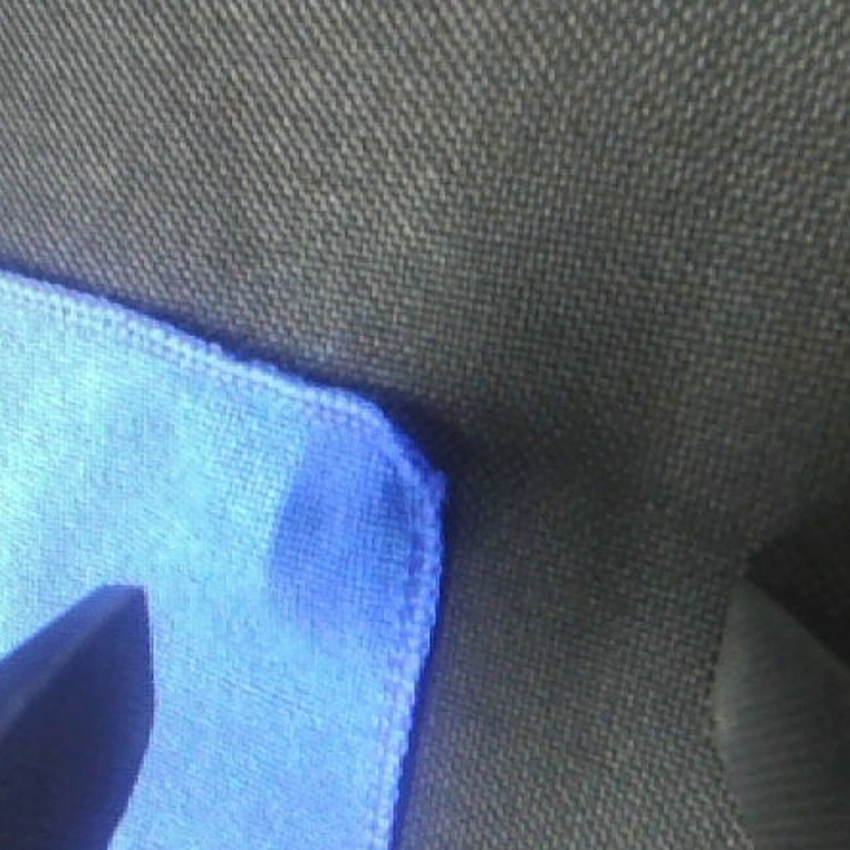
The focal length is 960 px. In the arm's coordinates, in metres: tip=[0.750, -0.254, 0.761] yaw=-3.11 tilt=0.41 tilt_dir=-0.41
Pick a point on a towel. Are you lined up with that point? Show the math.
Towel: at (37, 446)
Where the gripper would land: (476, 607)
Gap right in the picture ≈ -0.078 m
Gap up in the picture ≈ 0.015 m
Picture right, in the arm's axes = (cos(yaw), sin(yaw)) = (cos(-3.11), sin(-3.11)) = (-1.000, -0.032)
Picture up, in the arm's axes = (-sin(yaw), cos(yaw)) = (0.032, -1.000)
Move = gap right * picture right + gap up * picture up = -0.078 * (-1.000, -0.032) + 0.015 * (0.032, -1.000) = (0.078, -0.013) m
New position = tip + move = (0.750, -0.254) + (0.078, -0.013) = (0.828, -0.267) m
Distance to move = sqrt(0.078^2 + (-0.013)^2) = 0.079 m
Lined up (within 0.02 m)? 0.079 >= 0.02, so no
